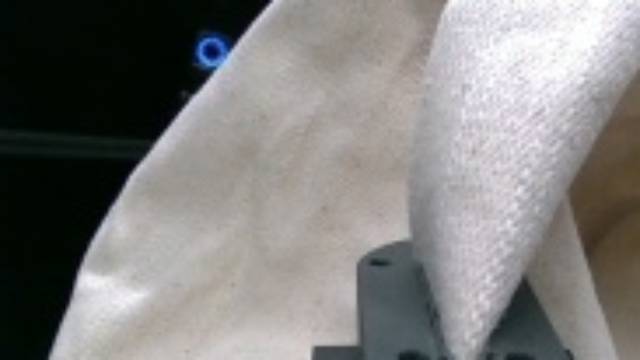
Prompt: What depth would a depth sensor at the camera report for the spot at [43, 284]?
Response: 1.37 metres

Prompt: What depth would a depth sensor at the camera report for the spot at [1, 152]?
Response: 1.28 metres

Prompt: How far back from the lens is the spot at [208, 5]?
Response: 1.52 metres

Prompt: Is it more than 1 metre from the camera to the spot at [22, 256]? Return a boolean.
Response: true

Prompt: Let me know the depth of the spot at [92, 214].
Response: 1.42 metres

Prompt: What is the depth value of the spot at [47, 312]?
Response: 1.38 metres

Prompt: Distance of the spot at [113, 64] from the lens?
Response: 1.40 metres

